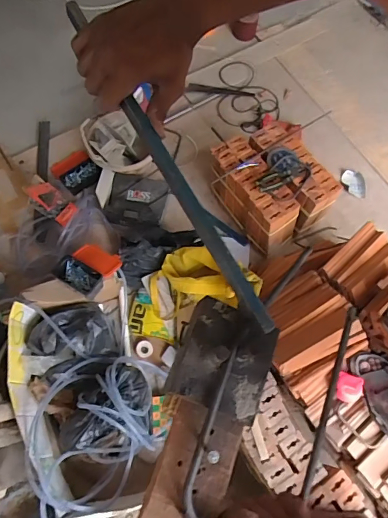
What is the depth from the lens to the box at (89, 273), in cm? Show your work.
Opposite edges: (78, 292), (117, 254)
Physical size across the line of sight ≈ 16.1 cm
Apparent size = √((117 − 78)² + (292 − 254)²) = 54 px
Focal length ≈ 410 px
Depth = focal length × physical size ÷ apparent size = 410 × 16.1 ÷ 54 = 122.2 cm
